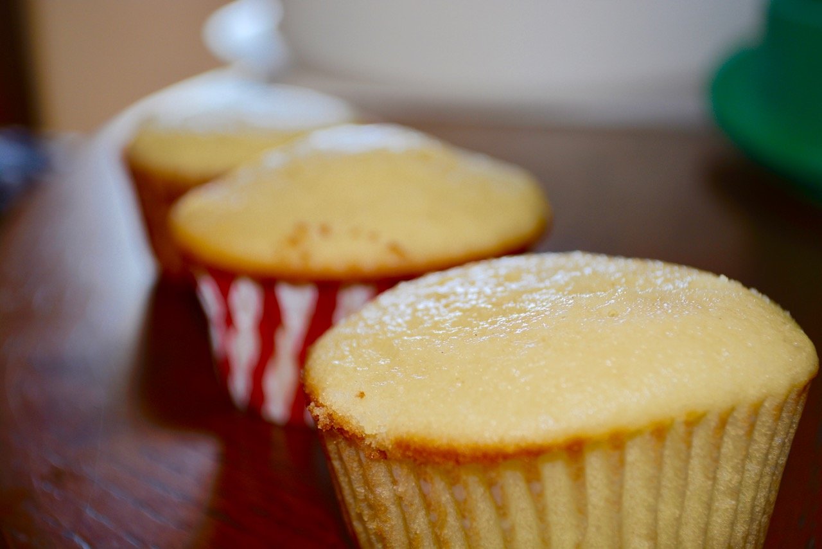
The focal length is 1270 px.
### Of the golden cupcake top located at (546, 355) and the cupcake located at (334, 243), which one is farther from the camera?
The cupcake

### Give me the longest visible dimension of the golden cupcake top located at (546, 355). [mm]
70 millimeters

